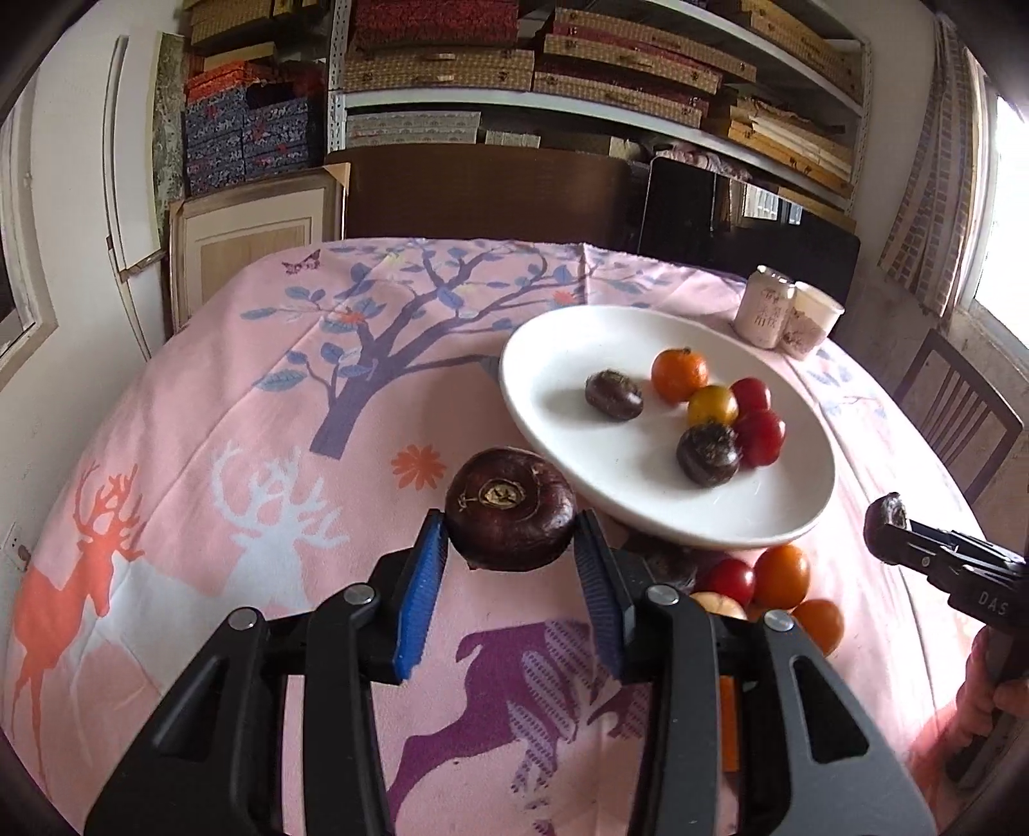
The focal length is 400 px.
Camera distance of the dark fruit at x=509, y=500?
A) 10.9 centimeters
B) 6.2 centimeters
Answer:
A) 10.9 centimeters
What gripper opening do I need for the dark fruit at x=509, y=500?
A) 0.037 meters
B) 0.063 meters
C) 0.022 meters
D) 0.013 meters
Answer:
A) 0.037 meters
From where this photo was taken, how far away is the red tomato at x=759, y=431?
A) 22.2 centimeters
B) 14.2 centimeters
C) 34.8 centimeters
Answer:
A) 22.2 centimeters
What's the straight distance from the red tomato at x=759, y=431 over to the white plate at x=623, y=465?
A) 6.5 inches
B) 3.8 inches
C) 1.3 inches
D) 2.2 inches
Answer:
B) 3.8 inches
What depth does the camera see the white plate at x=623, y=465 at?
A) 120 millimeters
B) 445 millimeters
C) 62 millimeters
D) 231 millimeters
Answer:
D) 231 millimeters
